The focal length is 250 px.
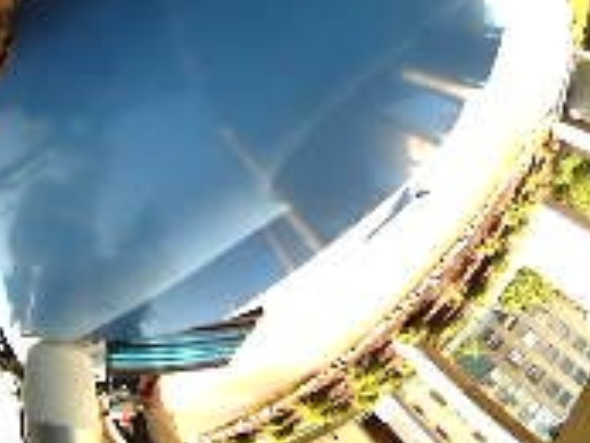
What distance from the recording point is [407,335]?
4.935 meters

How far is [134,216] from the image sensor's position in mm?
155

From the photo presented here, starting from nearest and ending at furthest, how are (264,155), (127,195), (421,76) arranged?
1. (127,195)
2. (264,155)
3. (421,76)

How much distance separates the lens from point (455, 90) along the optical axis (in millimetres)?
272

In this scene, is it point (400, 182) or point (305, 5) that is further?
point (400, 182)

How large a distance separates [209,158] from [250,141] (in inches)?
1.17

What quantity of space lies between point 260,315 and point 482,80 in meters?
0.496

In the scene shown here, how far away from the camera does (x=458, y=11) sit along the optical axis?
198 millimetres

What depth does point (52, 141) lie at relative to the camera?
0.099 metres

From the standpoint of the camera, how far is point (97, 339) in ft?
0.735

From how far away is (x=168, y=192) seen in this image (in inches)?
6.19

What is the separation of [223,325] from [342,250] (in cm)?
20.9

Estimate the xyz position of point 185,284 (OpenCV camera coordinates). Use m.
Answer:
(-0.093, 0.060, 0.224)

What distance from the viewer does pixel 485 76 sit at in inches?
12.19

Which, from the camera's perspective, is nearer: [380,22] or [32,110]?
[32,110]

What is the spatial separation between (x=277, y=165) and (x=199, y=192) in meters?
0.060

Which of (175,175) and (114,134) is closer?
(114,134)

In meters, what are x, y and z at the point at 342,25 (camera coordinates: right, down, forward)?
(0.038, -0.130, 0.143)

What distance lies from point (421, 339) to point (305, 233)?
5821mm

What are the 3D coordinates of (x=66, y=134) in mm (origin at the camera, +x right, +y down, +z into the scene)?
(-122, -36, 101)

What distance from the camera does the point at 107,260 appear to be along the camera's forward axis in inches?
6.57

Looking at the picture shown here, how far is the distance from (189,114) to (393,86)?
0.591 ft

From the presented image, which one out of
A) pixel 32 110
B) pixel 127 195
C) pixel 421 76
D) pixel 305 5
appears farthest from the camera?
pixel 421 76
